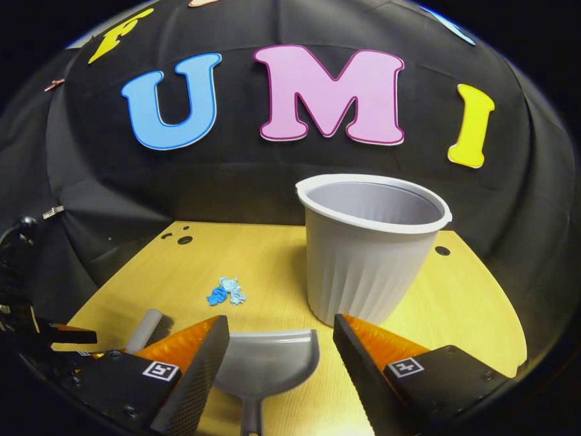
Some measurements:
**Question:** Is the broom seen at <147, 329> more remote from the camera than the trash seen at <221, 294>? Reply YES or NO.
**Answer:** NO

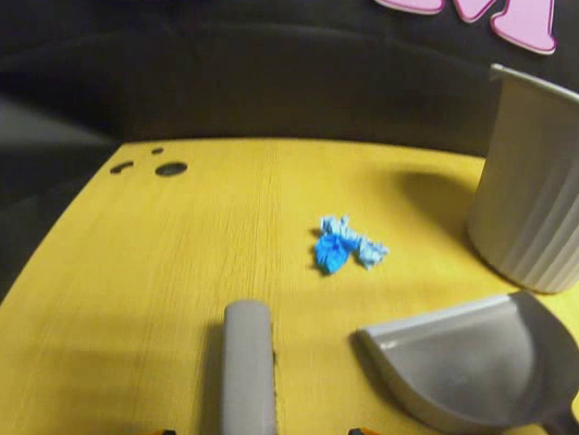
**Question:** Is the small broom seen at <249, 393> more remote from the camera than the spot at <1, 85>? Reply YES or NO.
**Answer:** NO

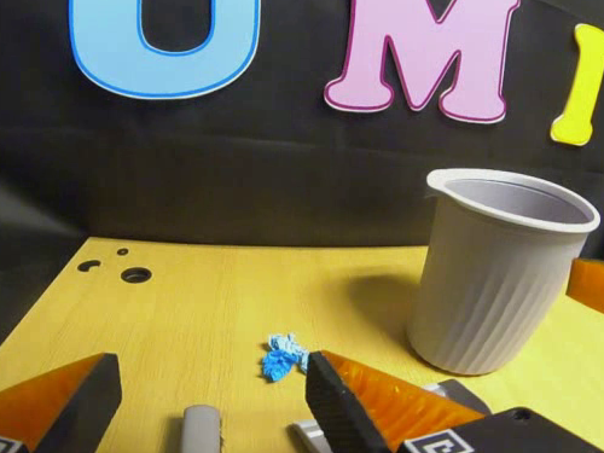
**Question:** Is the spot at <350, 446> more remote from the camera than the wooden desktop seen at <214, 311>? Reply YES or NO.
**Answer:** NO

